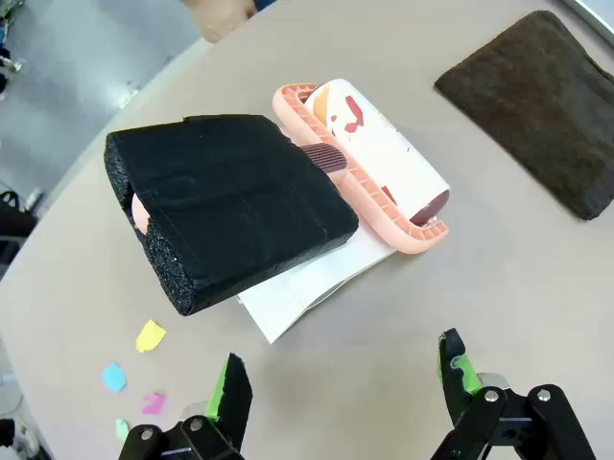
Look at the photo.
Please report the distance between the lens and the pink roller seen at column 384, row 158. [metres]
Approximately 0.196 m.

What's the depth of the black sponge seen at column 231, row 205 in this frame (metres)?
Estimated at 0.129 m.

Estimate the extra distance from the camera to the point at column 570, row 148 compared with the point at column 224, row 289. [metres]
Roughly 0.100 m farther from the camera.

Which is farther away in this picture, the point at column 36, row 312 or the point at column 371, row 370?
That's the point at column 36, row 312.

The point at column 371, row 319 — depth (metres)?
It's 0.238 m away.

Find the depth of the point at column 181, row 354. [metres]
About 0.264 m from the camera.

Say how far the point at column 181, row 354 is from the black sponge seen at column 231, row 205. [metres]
approx 0.190 m

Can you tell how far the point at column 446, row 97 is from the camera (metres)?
About 0.250 m.

